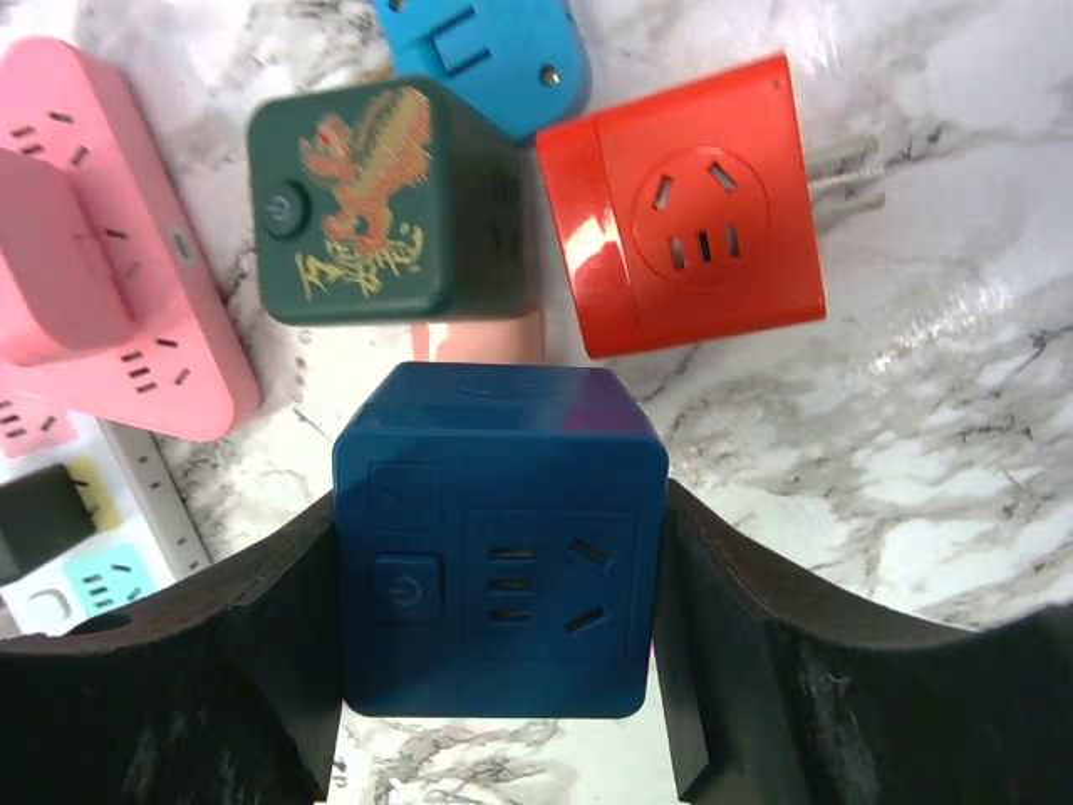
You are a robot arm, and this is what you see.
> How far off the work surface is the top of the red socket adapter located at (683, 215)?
Its top is 2.4 inches up.
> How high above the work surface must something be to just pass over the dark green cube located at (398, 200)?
It reaches 3.2 inches.
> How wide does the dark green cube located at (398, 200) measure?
Probably around 2.8 inches.
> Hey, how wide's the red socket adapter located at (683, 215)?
About 2.2 inches.
